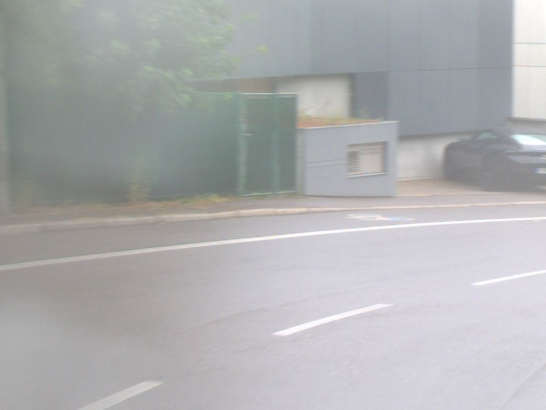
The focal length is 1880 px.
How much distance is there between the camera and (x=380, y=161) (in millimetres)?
34478

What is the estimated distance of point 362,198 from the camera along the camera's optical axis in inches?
1295

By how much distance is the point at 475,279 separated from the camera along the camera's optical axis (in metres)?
20.2

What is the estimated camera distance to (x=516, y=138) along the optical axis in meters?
39.5

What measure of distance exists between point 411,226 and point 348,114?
12.0m

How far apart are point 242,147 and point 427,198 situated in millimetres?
5216

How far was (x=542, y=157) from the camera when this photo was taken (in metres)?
38.6

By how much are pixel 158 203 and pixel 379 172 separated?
6866mm

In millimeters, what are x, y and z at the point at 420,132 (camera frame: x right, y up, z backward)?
(3269, 1593, -41648)

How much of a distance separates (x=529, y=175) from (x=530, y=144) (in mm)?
634

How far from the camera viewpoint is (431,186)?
39.6 meters

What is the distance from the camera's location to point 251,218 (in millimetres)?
27974

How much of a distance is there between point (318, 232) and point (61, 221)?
149 inches

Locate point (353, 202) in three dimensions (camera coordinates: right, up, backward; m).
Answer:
(1.37, 0.04, -31.95)

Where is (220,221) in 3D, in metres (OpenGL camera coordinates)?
(-0.76, -0.24, -27.00)

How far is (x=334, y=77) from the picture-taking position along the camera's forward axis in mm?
39688

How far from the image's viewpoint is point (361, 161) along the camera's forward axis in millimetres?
33845
